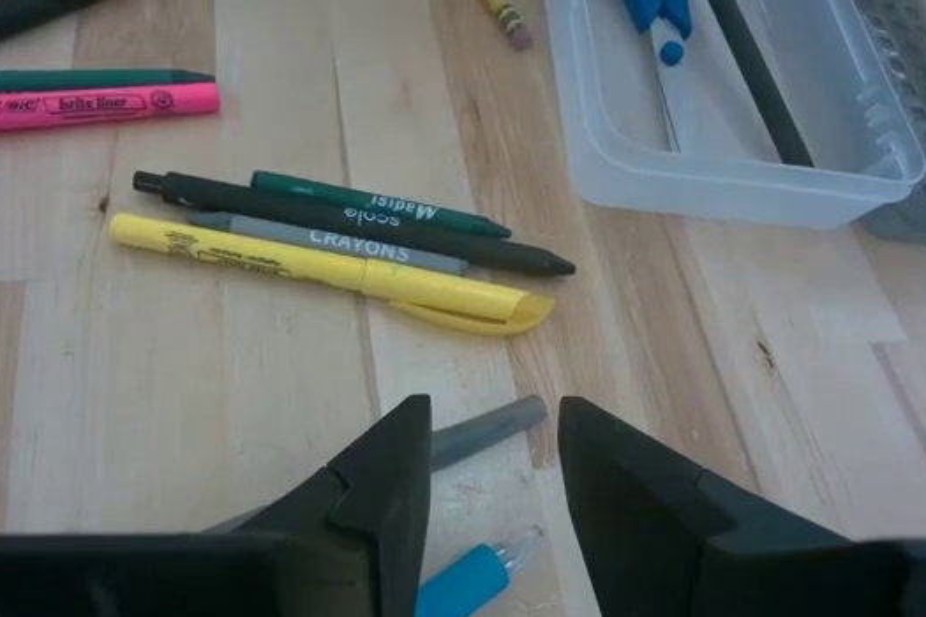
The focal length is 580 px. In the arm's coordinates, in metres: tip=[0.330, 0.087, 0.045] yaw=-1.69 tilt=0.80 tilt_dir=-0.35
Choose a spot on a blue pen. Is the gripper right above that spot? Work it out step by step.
Blue pen: pixel (470, 580)
Going straight down, the gripper lands at: (430, 470)
Error right in the image ~ 0.009 m
Error up in the image ~ -0.029 m
Image right, in the arm's axes = (cos(yaw), sin(yaw)) = (cos(-1.69), sin(-1.69)) = (-0.119, -0.993)
Image up, in the arm's axes = (-sin(yaw), cos(yaw)) = (0.993, -0.119)
Move = error right * image right + error up * image up = 0.009 * (-0.119, -0.993) + (-0.029) * (0.993, -0.119) = (-0.030, -0.005) m
Goal = tip + move = (0.330, 0.087) + (-0.030, -0.005) = (0.300, 0.082) m
Length of the move = sqrt((-0.030)**2 + (-0.005)**2) = 0.030 m
Lined up (within 0.02 m)? 0.030 >= 0.02, so no
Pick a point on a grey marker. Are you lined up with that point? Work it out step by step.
Grey marker: pixel (477, 431)
Going straight down, the gripper lands at: (430, 470)
Error right in the image ~ 0.013 m
Error up in the image ~ 0.012 m
Image right, in the arm's axes = (cos(yaw), sin(yaw)) = (cos(-1.69), sin(-1.69)) = (-0.119, -0.993)
Image up, in the arm's axes = (-sin(yaw), cos(yaw)) = (0.993, -0.119)
Move = error right * image right + error up * image up = 0.013 * (-0.119, -0.993) + 0.012 * (0.993, -0.119) = (0.010, -0.014) m
Goal = tip + move = (0.330, 0.087) + (0.010, -0.014) = (0.340, 0.073) m
Length of the move = sqrt(0.010**2 + (-0.014)**2) = 0.017 m
Lined up (within 0.02 m)? 0.017 < 0.02, so yes
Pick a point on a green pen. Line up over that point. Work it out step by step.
Green pen: pixel (311, 189)
Going straight down, the gripper lands at: (430, 470)
Error right in the image ~ -0.043 m
Error up in the image ~ 0.088 m
Image right, in the arm's axes = (cos(yaw), sin(yaw)) = (cos(-1.69), sin(-1.69)) = (-0.119, -0.993)
Image up, in the arm's axes = (-sin(yaw), cos(yaw)) = (0.993, -0.119)
Move = error right * image right + error up * image up = -0.043 * (-0.119, -0.993) + 0.088 * (0.993, -0.119) = (0.093, 0.032) m
Goal = tip + move = (0.330, 0.087) + (0.093, 0.032) = (0.423, 0.119) m
Length of the move = sqrt(0.093**2 + 0.032**2) = 0.098 m
Lined up before moving (within 0.02 m)? 0.098 >= 0.02, so no
